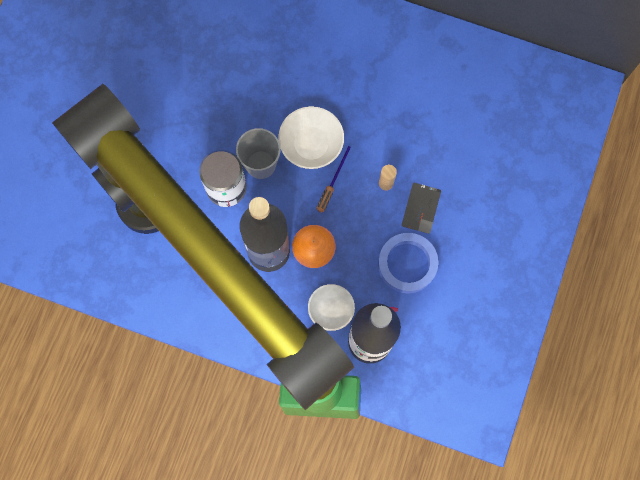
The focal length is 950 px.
The distance between the lens and the bowl near (x=331, y=307) is 1.7 metres.
Of point (x=290, y=382) and the cup near (x=258, y=152), the one with the larger depth is the cup near (x=258, y=152).
The distance from the camera to the screwdriver near (x=330, y=189) is 1.7 metres.
Between point (x=514, y=291) and point (x=137, y=187), the more distant from the lens is point (x=514, y=291).
